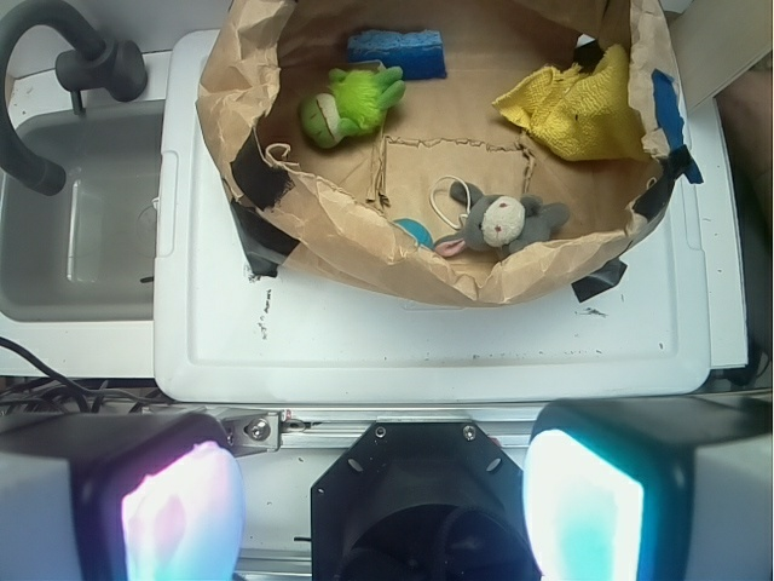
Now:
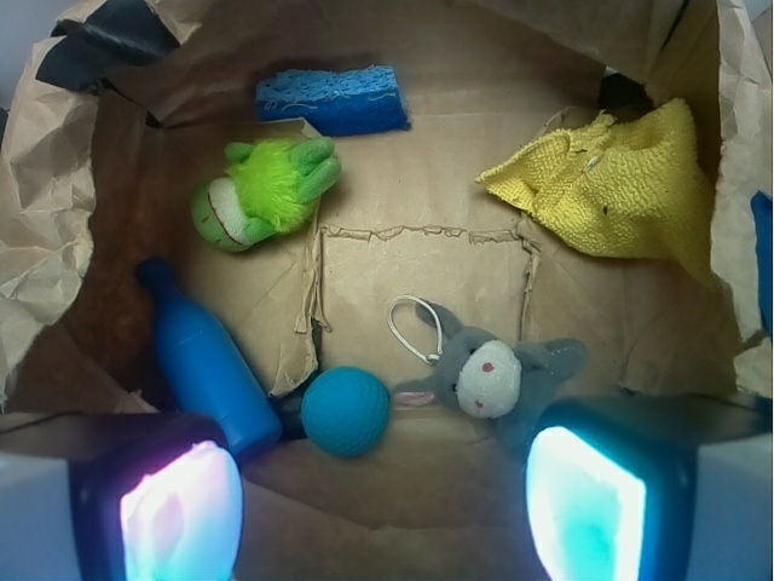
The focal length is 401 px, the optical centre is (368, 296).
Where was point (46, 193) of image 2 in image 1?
[253, 55]
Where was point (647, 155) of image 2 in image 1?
[599, 75]
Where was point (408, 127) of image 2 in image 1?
[445, 76]
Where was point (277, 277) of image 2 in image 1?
[352, 169]
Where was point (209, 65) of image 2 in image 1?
[318, 23]
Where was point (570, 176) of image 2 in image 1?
[553, 100]
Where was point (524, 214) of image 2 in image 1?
[523, 132]
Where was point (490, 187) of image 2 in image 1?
[501, 110]
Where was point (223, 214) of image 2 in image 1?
[326, 112]
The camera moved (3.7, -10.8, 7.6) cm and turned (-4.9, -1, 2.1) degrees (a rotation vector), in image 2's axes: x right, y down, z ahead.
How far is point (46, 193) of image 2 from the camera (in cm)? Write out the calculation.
In image 1: (253, 55)
Lens distortion: too large to triangulate
Estimated depth ≈ 11.2 cm
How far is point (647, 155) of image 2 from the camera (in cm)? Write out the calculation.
In image 1: (599, 75)
Lens distortion: too large to triangulate
Estimated depth ≈ 14.2 cm
